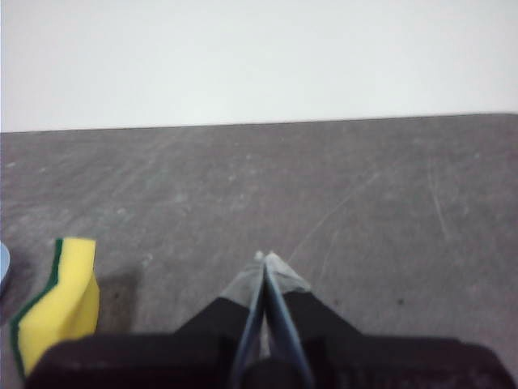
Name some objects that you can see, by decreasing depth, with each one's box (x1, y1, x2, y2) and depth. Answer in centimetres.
light blue plate: [0, 242, 10, 293], 36.1 cm
yellow green sponge: [11, 237, 100, 377], 24.3 cm

